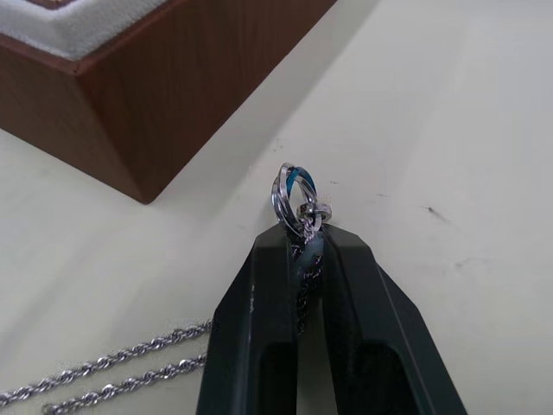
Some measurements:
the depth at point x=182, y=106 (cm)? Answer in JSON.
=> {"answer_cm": 10.3}
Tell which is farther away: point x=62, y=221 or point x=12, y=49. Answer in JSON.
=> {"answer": "point x=62, y=221"}
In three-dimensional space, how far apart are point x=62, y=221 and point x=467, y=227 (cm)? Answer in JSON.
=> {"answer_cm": 12.9}
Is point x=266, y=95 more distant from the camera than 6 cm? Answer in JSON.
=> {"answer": true}
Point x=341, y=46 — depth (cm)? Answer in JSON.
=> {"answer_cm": 16.0}
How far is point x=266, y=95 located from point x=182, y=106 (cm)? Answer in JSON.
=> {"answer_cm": 4.8}
